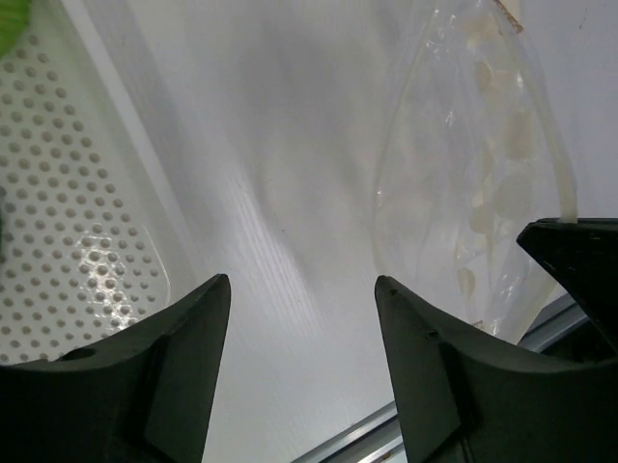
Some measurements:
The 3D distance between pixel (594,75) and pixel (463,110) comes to 0.188 m.
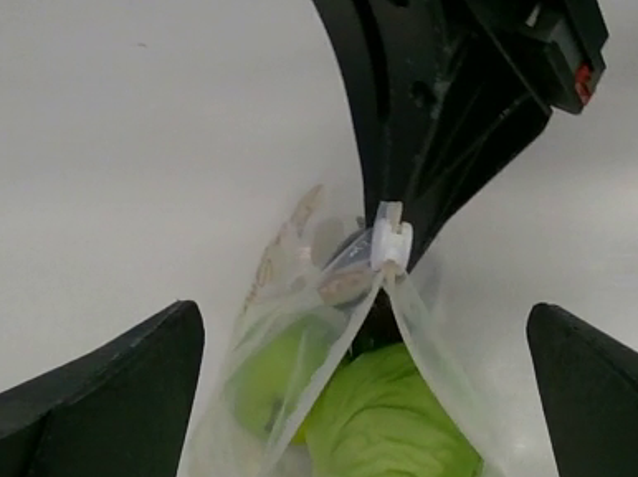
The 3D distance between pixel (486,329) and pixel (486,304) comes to 0.016 m.
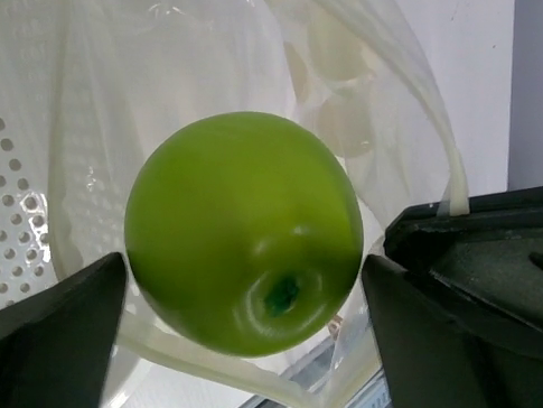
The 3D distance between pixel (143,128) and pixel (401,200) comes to 0.329 m.
